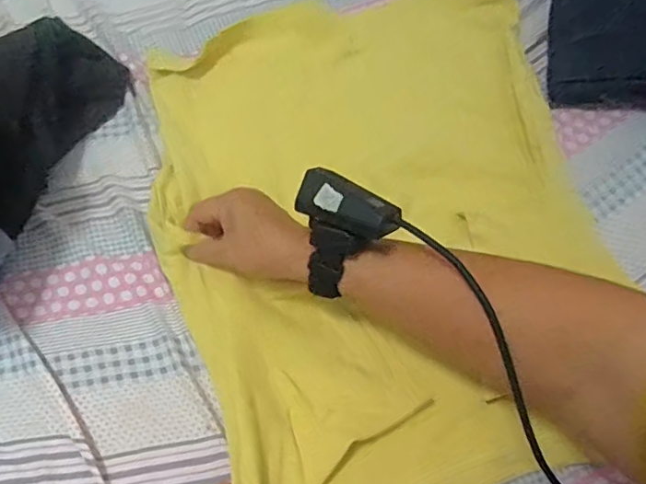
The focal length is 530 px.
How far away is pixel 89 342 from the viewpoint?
0.440 m

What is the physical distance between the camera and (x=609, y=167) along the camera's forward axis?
0.518m

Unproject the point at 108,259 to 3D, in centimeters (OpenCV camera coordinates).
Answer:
(-19.9, 1.9, 48.5)

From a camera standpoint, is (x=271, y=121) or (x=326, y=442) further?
(x=271, y=121)

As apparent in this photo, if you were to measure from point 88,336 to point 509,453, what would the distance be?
14.03 inches

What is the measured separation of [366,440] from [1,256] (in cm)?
35.9

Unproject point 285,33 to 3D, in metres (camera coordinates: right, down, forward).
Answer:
(-0.043, -0.226, 0.622)

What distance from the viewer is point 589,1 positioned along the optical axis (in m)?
0.599

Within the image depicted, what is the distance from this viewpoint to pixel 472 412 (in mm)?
385

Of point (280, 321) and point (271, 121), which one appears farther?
point (271, 121)

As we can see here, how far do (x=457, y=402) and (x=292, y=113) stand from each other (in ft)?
1.160

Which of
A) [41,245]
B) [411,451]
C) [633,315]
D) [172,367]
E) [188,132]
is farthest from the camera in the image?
[188,132]

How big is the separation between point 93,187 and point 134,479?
29.7 centimetres

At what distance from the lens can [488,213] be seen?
1.584 ft

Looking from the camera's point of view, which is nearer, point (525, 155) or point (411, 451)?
point (411, 451)

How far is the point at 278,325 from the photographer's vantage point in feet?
1.388

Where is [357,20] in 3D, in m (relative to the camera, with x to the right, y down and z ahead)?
(0.037, -0.239, 0.625)

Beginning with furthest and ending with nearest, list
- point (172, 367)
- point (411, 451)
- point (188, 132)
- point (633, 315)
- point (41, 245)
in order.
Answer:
point (188, 132)
point (41, 245)
point (172, 367)
point (411, 451)
point (633, 315)

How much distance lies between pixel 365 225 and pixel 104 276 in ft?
0.866

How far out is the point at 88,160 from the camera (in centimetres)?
55.9

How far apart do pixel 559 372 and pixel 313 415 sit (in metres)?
0.180

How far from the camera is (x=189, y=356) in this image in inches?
16.98

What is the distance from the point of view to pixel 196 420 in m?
0.397
